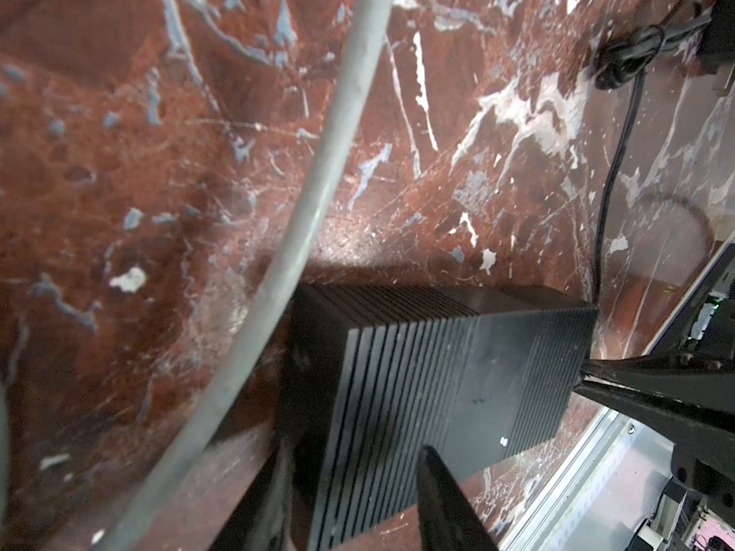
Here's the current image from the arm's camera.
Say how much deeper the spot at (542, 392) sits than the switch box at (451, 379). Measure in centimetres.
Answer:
4.1 cm
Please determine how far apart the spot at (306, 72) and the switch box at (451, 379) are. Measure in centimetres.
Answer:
9.0 cm
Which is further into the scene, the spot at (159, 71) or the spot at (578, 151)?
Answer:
the spot at (578, 151)
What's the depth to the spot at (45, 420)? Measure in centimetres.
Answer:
7.2 cm
